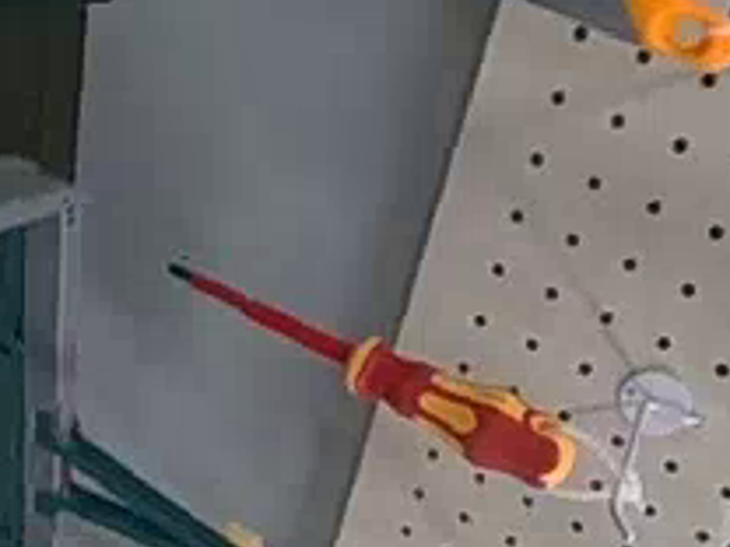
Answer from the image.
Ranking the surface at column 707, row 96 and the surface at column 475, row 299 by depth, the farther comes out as the surface at column 475, row 299.
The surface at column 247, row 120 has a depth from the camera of 451 millimeters.
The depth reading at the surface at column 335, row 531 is 515 millimeters.
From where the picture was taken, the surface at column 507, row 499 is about 401 millimeters away.
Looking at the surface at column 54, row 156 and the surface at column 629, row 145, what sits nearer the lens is the surface at column 629, row 145.
